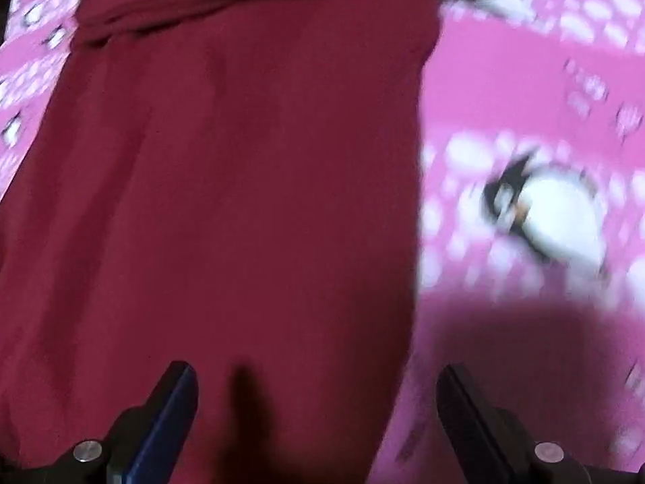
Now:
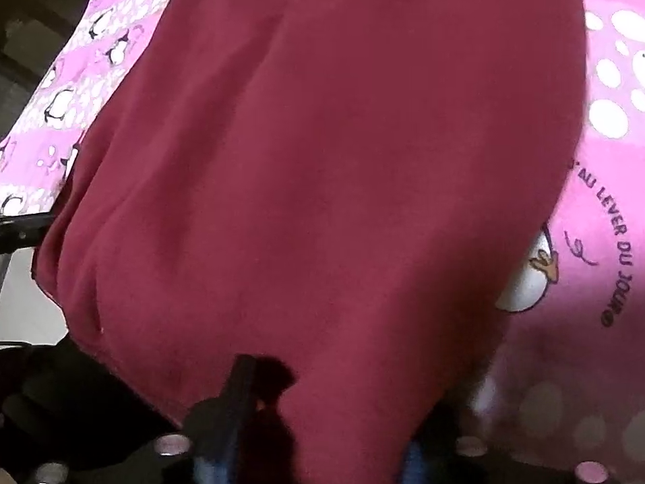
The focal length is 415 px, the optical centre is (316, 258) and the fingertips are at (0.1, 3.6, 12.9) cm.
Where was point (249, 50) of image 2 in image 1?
[122, 157]
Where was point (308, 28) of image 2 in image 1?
[175, 137]
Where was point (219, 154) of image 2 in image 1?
[97, 284]
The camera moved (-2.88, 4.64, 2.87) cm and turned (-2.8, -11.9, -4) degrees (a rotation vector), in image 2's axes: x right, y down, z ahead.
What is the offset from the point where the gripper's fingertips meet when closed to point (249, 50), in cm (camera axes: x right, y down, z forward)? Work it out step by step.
Match in image 1: (122, 157)
Lens distortion: too large to triangulate
Depth by eye ≈ 20.3 cm
Right of the camera ≈ -3.7 cm
Down from the camera ≈ -11.3 cm
From the fingertips = (right, down, depth) − fingertips = (-3.7, -11.3, 20.3) − (0.1, 3.6, 12.9) = (-3.8, -14.9, 7.4) cm
Between the fingers? no
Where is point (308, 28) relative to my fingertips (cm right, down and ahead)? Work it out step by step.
Match in image 1: (175, 137)
Lens distortion: too large to triangulate
Depth by eye ≈ 19.0 cm
Right of the camera ≈ -0.4 cm
Down from the camera ≈ -11.8 cm
From the fingertips = (right, down, depth) − fingertips = (-0.4, -11.8, 19.0) − (0.1, 3.6, 12.9) = (-0.5, -15.4, 6.1) cm
Between the fingers? no
